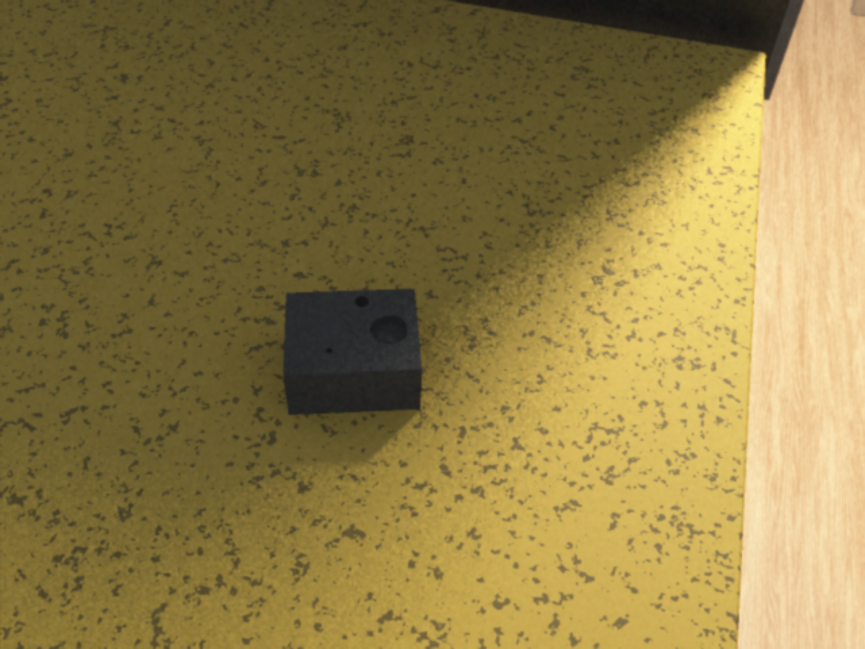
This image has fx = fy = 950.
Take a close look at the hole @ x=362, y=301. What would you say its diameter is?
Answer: 0.010 meters
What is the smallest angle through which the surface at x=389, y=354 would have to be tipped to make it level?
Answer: 0°
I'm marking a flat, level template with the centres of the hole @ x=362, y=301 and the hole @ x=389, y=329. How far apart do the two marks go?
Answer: 0.030 meters
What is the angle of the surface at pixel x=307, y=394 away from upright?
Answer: 0°
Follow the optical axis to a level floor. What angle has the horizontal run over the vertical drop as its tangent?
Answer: 42°
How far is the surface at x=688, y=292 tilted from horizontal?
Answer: 0°
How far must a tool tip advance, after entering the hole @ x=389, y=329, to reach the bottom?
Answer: 0.008 meters
